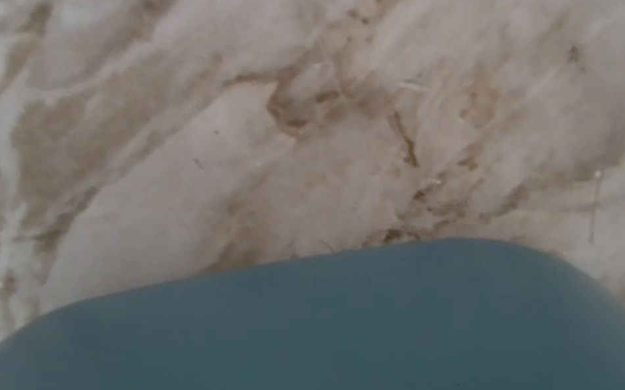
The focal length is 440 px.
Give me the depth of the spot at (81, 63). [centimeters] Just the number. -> 9.1
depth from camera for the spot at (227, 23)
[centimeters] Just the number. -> 8.3
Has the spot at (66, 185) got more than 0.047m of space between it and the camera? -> Yes.
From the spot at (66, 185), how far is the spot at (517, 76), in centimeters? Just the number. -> 9.1
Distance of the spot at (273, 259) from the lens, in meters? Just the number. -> 0.096
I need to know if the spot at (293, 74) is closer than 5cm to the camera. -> No.
